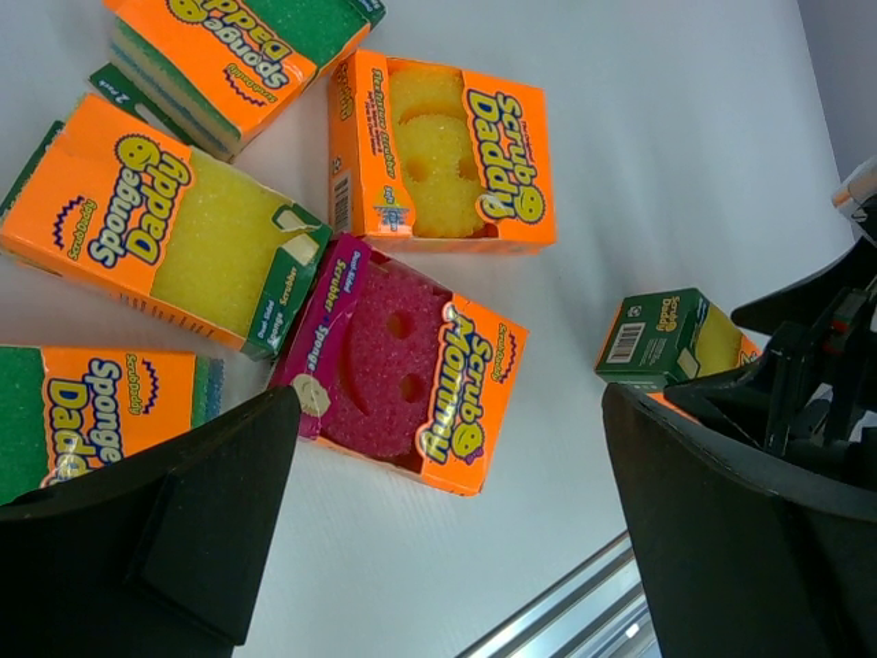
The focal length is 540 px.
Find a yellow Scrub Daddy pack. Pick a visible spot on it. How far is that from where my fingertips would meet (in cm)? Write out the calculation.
Where the fingertips would meet: pixel (448, 399), depth ~ 14.9 cm
Yellow Scrub Daddy pack: pixel (124, 209), depth ~ 22.1 cm
Forward = object depth - fingertip depth = 22.1 - 14.9 = 7.2 cm
Right of the fingertips ~ -13.5 cm
Down from the fingertips ~ -6.9 cm
Total distance = sqrt(forward**2 + right**2 + down**2) = sqrt(7.2**2 + (-13.5)**2 + (-6.9)**2) = 16.8 cm
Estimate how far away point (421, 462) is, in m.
0.290
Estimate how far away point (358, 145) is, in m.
0.281
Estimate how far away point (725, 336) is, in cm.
38.7
